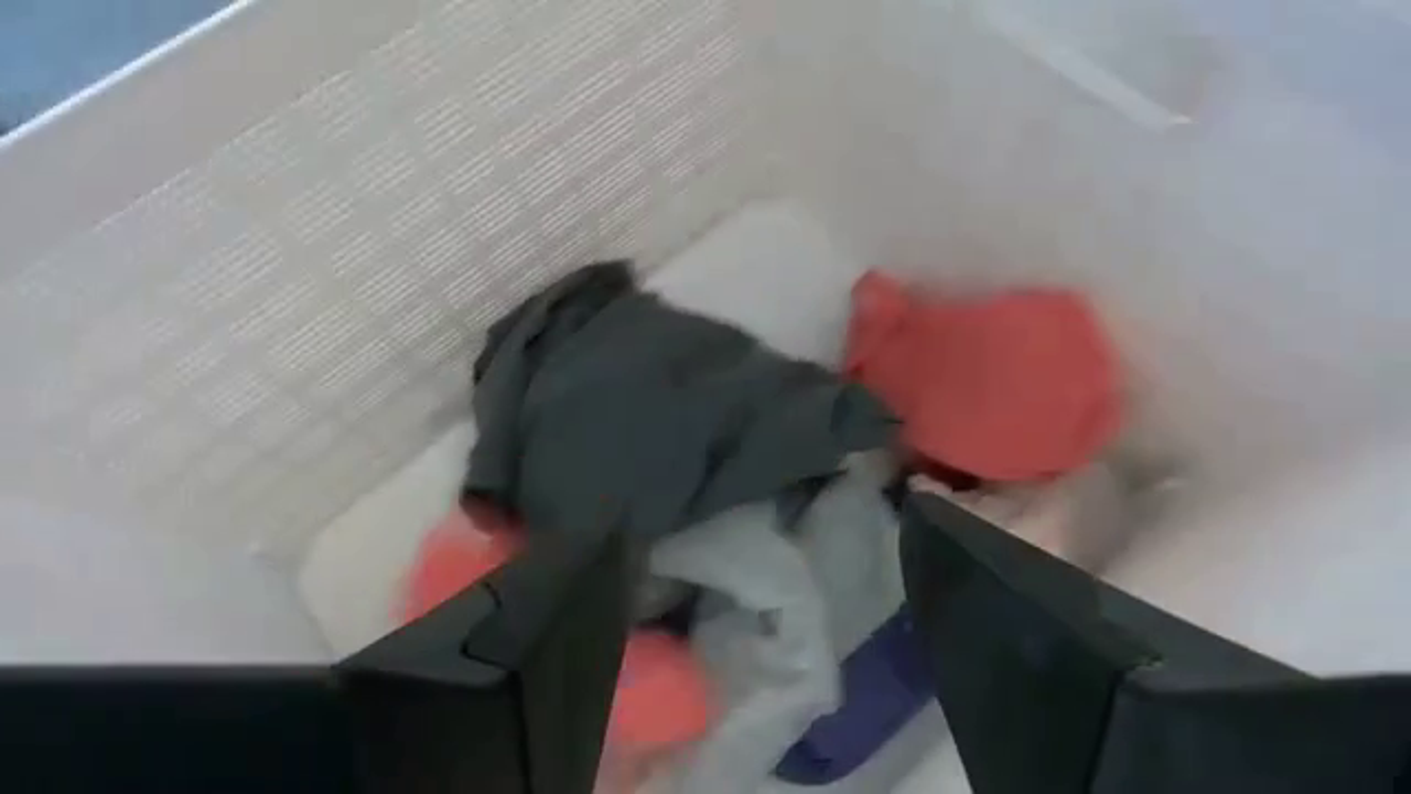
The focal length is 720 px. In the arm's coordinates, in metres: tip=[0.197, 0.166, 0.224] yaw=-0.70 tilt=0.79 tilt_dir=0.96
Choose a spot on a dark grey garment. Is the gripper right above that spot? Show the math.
Dark grey garment: pixel (642, 409)
Going straight down, the gripper lands at: (784, 648)
Offset right in the image ~ -0.050 m
Offset up in the image ~ 0.084 m
Image right, in the arm's axes = (cos(yaw), sin(yaw)) = (cos(-0.70), sin(-0.70)) = (0.765, -0.644)
Image up, in the arm's axes = (-sin(yaw), cos(yaw)) = (0.644, 0.765)
Move = offset right * image right + offset up * image up = -0.050 * (0.765, -0.644) + 0.084 * (0.644, 0.765) = (0.016, 0.096) m
Goal = tip + move = (0.197, 0.166) + (0.016, 0.096) = (0.213, 0.262) m
Distance to move = sqrt(0.016**2 + 0.096**2) = 0.097 m
Lined up (within 0.02 m)? 0.097 >= 0.02, so no
